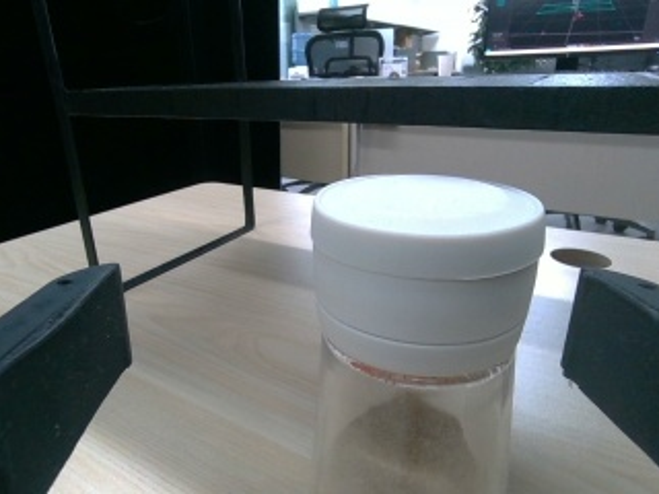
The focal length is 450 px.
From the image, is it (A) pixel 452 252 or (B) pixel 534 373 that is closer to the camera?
(A) pixel 452 252

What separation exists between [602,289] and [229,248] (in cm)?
41.9

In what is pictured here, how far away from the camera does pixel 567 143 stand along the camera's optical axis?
152.3cm

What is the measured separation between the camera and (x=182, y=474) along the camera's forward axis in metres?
0.21

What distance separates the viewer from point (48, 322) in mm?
65

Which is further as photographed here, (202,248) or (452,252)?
(202,248)

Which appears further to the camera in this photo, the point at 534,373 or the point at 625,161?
the point at 625,161

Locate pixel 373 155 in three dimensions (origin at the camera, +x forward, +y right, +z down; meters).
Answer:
(1.887, 0.182, -0.383)

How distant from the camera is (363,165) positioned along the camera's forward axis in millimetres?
1926

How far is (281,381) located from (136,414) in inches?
3.27

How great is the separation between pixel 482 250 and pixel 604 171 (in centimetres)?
165.0

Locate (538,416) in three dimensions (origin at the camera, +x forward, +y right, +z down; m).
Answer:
(0.248, 0.112, 0.092)

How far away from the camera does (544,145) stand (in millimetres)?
1559

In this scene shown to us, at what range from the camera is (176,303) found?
357 mm

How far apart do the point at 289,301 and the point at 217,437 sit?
149 mm

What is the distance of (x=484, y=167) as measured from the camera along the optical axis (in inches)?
66.11

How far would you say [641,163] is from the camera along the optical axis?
1438 mm
